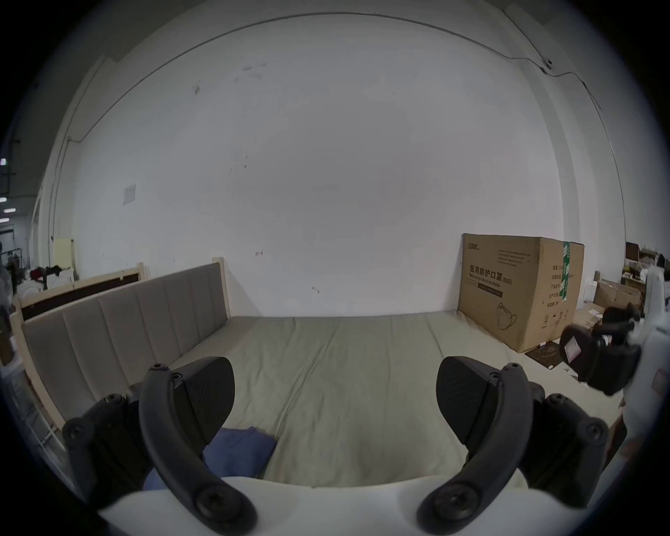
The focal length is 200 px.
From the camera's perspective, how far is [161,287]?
1.953 ft

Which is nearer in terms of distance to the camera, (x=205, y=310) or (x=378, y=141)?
(x=205, y=310)

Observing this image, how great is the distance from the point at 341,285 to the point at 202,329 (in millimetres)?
800

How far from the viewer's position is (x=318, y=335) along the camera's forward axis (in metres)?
0.92

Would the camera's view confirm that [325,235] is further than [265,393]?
Yes

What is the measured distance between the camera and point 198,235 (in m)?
1.11

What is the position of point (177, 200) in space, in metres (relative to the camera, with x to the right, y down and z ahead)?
(-1.122, -0.488, 1.070)

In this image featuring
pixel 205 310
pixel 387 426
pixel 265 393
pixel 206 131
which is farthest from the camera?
pixel 206 131

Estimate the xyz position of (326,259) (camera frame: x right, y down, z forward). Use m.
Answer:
(-0.048, -0.054, 1.117)

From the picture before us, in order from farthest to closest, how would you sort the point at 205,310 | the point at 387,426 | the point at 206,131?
1. the point at 206,131
2. the point at 205,310
3. the point at 387,426

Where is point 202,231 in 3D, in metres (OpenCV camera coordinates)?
(-0.873, -0.248, 1.102)

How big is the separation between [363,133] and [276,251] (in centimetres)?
87.8

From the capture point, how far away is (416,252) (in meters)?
1.10

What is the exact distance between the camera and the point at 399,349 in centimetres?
75.7

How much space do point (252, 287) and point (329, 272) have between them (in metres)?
0.49

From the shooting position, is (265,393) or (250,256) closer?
(265,393)

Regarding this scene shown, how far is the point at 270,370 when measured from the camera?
0.63 meters

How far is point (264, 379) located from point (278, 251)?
722mm

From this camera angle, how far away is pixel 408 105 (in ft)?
3.10

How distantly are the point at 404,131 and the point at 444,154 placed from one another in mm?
290

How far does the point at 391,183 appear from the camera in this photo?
1043 millimetres

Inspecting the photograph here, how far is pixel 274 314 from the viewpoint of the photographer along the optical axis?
117.1 cm

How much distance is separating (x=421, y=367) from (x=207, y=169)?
5.244 feet
